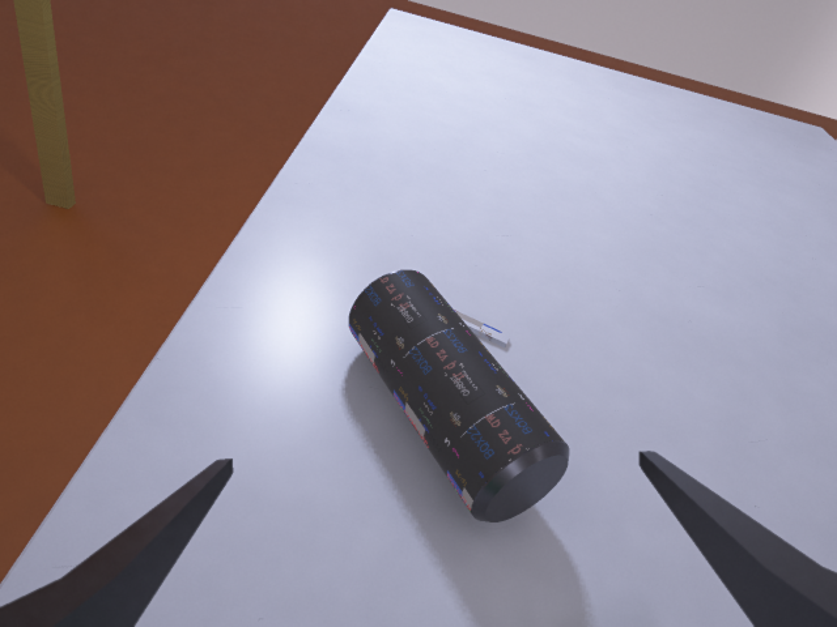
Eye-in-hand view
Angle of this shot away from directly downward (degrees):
52
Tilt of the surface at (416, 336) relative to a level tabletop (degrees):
34
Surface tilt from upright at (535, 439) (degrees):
89
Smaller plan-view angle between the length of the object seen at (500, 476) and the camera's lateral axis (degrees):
60
